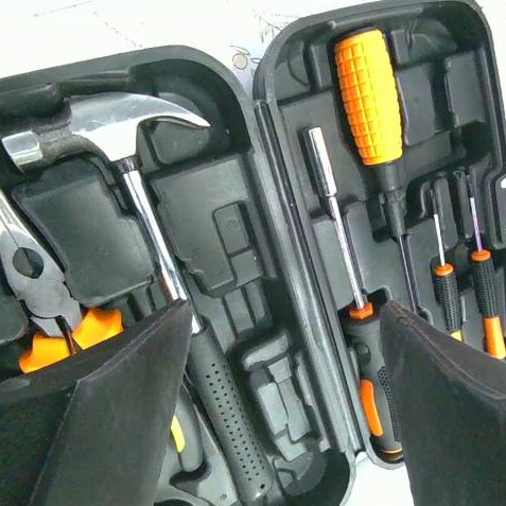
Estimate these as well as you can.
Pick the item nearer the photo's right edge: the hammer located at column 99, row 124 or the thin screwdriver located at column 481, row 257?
the thin screwdriver
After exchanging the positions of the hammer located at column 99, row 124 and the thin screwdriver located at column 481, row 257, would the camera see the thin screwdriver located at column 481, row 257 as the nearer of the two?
yes
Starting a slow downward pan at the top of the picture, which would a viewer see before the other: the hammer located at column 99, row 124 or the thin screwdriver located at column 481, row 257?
the hammer
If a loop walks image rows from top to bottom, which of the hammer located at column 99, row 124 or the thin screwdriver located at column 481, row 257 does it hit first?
the hammer
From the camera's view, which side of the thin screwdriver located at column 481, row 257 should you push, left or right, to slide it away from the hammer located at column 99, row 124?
left
